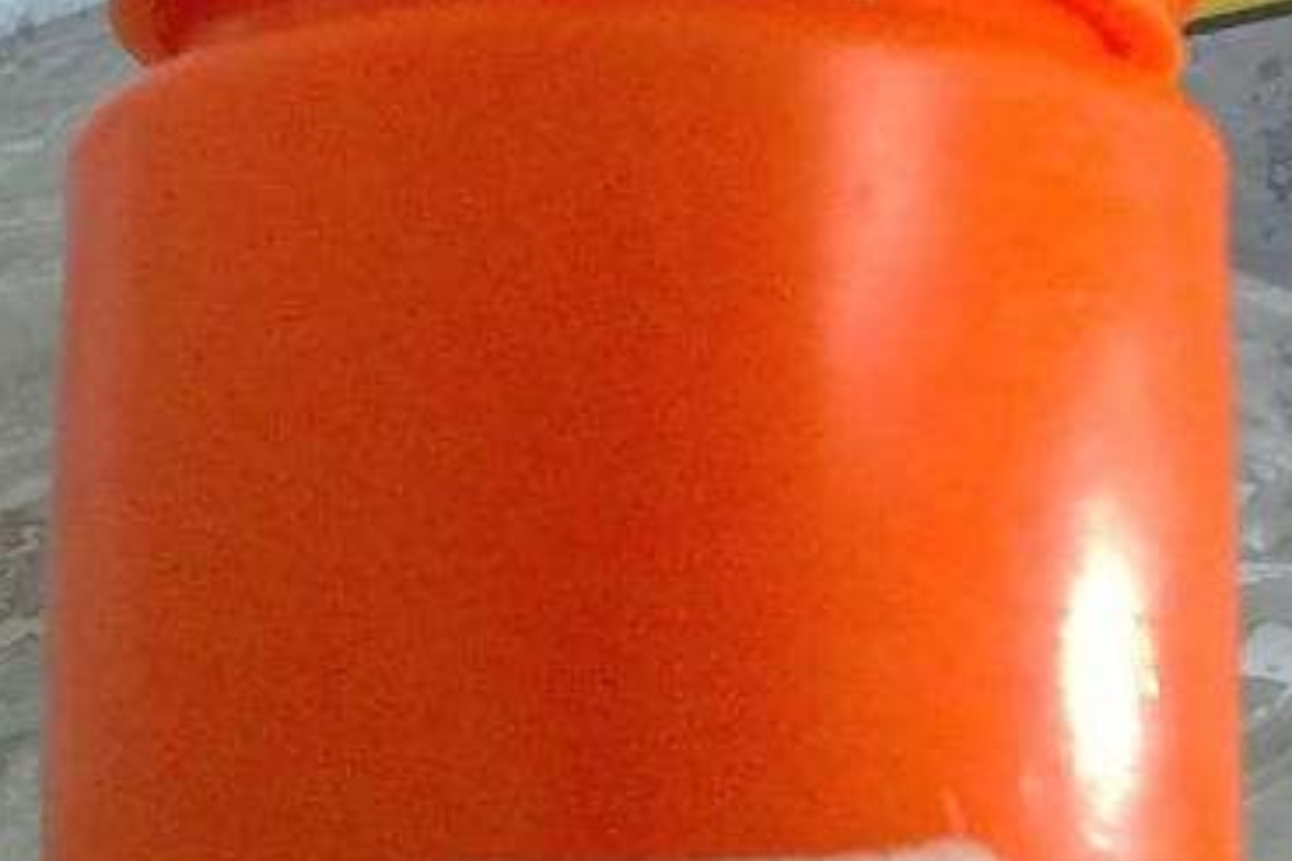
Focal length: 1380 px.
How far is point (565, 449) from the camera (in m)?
0.048
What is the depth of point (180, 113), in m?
0.053
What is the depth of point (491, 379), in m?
0.048
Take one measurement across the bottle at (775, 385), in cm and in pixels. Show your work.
True size ≈ 5.0 cm
Endpoints: (61, 385), (1234, 385)
Apparent size = 1234 − 61 = 1173 px
